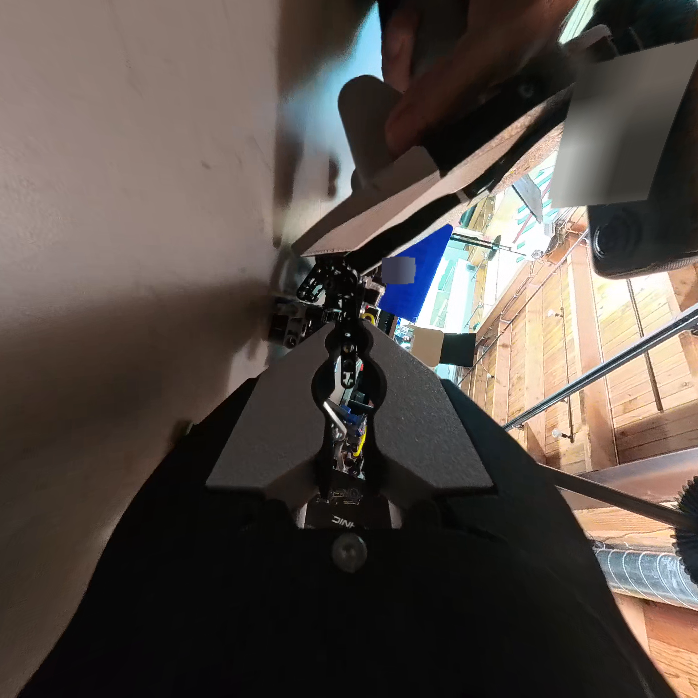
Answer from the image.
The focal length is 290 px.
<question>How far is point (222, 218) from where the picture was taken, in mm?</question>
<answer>88 mm</answer>
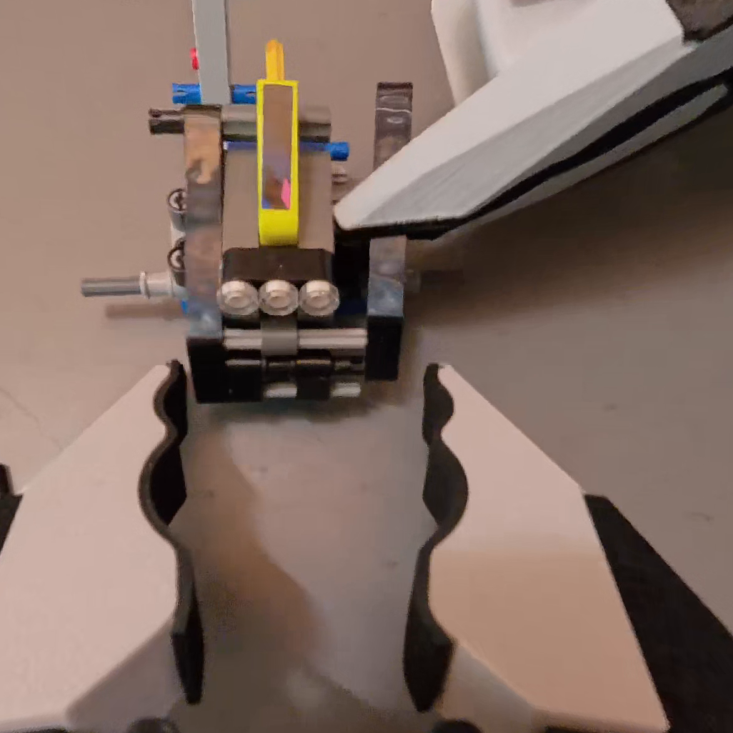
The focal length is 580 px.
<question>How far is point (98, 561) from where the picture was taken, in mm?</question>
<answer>74 mm</answer>
